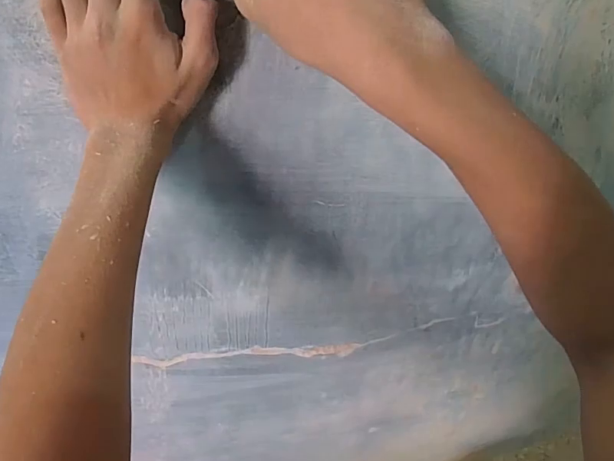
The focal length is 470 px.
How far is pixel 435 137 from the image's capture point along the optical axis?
8.08 inches

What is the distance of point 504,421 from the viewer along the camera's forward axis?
74.1 cm

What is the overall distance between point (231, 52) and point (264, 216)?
0.136m

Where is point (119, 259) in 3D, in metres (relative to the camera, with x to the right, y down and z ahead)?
(-0.096, 0.015, 0.228)

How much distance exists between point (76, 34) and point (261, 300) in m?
0.279

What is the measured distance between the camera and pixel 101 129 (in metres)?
0.270

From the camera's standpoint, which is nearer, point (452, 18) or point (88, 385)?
point (88, 385)

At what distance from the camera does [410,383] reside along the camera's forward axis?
0.568 m

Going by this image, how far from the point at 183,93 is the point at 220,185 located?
0.094 metres

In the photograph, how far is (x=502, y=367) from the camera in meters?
0.619

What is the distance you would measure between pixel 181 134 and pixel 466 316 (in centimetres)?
37.8

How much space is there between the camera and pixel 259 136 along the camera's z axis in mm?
343

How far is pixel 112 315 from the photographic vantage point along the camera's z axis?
0.217 meters

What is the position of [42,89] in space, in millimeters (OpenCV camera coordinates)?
(-180, -100, 280)

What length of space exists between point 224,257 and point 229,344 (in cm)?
10.5

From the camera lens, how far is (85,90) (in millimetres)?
264

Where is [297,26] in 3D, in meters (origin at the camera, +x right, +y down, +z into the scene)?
(-0.001, -0.092, 0.201)

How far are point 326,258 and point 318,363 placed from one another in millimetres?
146

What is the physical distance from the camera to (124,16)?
0.236 metres
